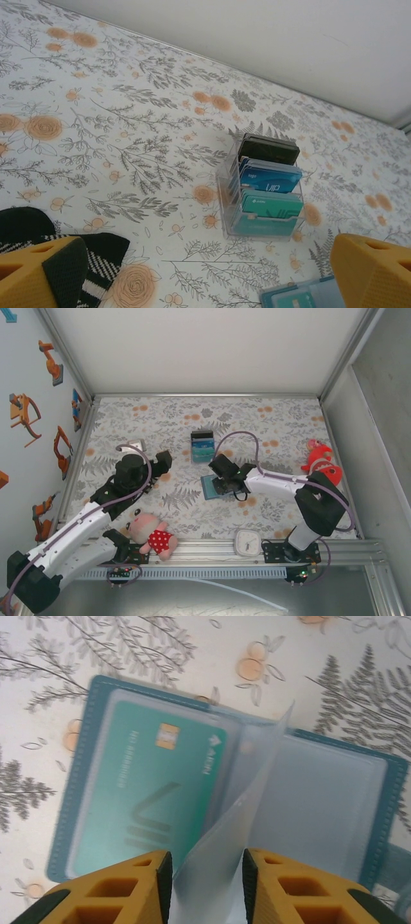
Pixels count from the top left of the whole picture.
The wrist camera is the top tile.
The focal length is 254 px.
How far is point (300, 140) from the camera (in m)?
0.515
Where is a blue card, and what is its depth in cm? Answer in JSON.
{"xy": [270, 179], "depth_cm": 33.9}
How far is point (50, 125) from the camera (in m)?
0.321
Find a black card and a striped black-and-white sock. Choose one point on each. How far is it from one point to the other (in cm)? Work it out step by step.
Black card: at (268, 149), depth ≈ 34.6 cm
Striped black-and-white sock: at (96, 253), depth ≈ 24.8 cm
Gap in the image plane ≈ 22.2 cm
Depth gap = 34.6 - 24.8 = 9.8 cm
Total distance = √(gap in the image plane² + depth gap²) = √(22.2² + 9.8²) = 24.3 cm
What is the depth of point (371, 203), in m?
0.490
